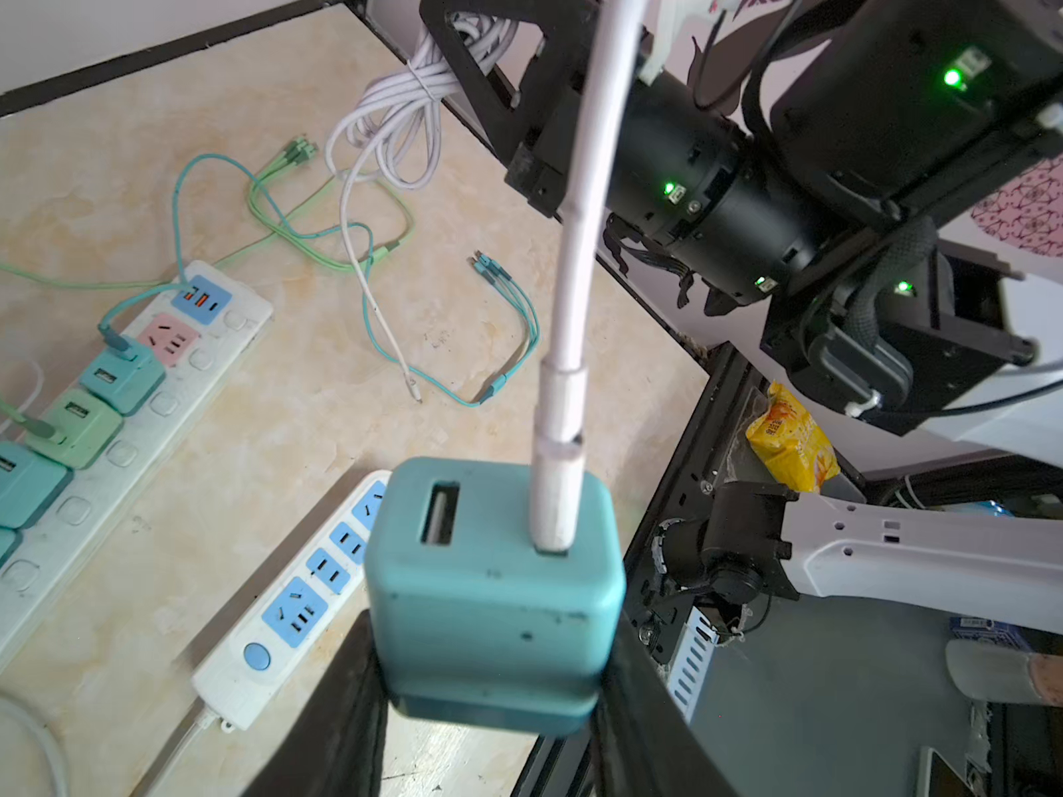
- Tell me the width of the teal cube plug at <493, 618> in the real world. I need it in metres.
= 0.038
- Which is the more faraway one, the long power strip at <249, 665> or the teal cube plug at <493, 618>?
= long power strip
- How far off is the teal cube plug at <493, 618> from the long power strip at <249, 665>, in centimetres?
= 33.0
